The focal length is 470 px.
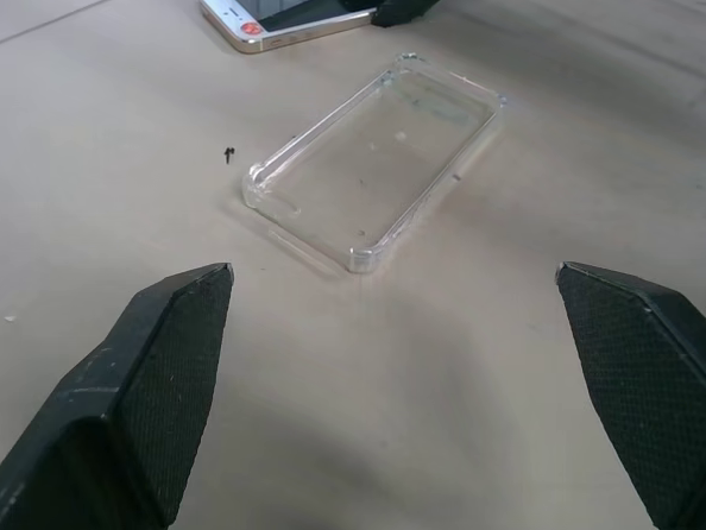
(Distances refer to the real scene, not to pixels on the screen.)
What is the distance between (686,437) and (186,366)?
0.07 metres

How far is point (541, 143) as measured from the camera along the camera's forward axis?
0.662ft

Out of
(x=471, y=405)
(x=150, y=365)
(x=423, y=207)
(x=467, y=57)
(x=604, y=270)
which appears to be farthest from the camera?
(x=467, y=57)

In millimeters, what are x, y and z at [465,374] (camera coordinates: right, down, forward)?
(31, 31, 131)

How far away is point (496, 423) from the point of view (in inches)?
4.78

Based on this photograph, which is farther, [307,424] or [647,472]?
[307,424]

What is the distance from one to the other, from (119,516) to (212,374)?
30 mm

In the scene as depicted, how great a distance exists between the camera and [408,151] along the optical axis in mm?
192

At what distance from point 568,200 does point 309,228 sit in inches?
3.99

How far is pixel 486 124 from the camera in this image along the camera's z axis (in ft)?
0.68

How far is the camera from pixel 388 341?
0.450 ft

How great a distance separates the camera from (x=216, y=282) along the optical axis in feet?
0.30

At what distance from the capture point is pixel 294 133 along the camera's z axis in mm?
192

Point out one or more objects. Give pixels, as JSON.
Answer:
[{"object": "clear plastic phone case", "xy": [371, 164]}]

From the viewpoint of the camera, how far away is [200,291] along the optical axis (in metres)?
0.08

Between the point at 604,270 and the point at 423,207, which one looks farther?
the point at 423,207

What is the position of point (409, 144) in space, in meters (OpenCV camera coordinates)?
(0.024, -0.050, 0.195)
